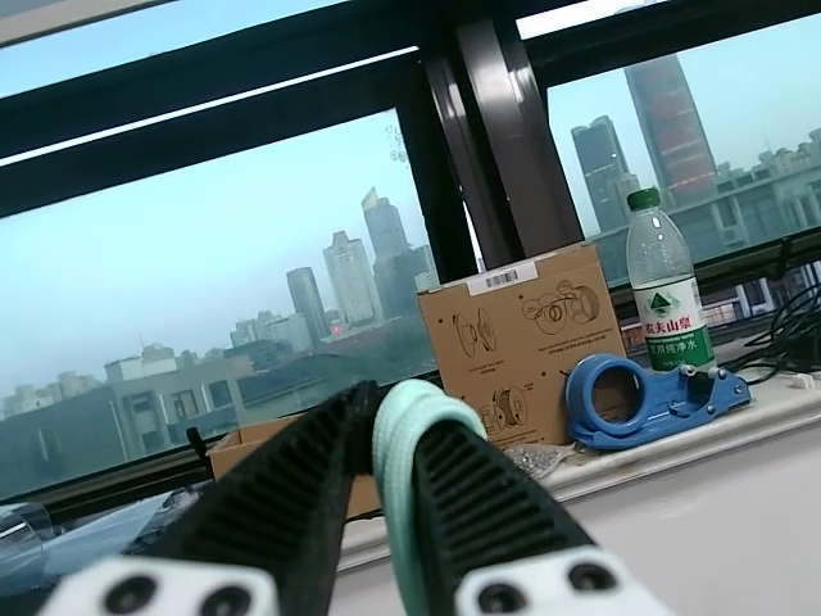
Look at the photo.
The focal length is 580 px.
If the brown cardboard box located at column 511, row 327 were picked up and set down at the blue tape dispenser, it would have traveled across the image to the right.
The way the plastic bottle must go, vertically in the frame, to land at the blue tape dispenser is down.
If the brown cardboard box located at column 511, row 327 were picked up and set down at the plastic bottle, it would have traveled across the image to the right.
